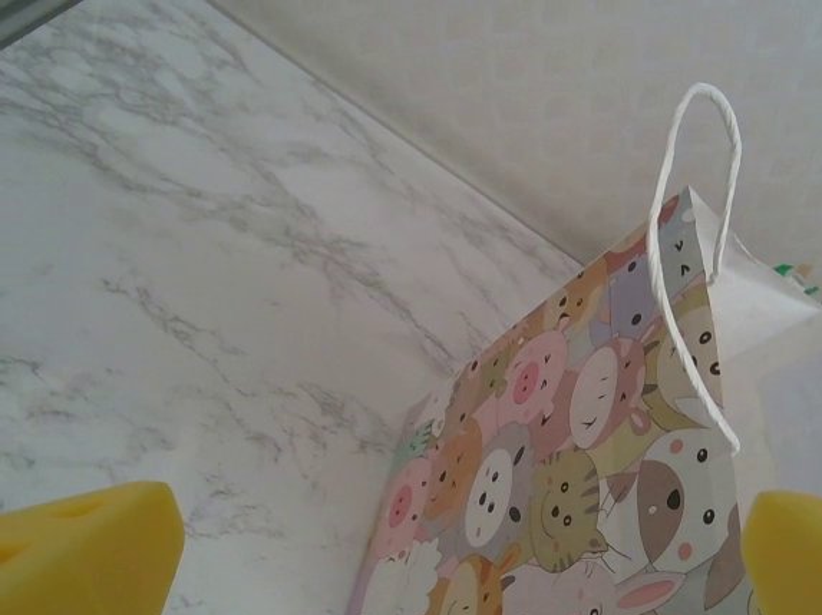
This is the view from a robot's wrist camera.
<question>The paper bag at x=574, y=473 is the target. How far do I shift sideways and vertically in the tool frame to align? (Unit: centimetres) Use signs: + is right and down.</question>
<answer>+4.5, +8.6</answer>
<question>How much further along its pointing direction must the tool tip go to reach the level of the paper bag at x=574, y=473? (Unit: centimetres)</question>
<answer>10.6</answer>
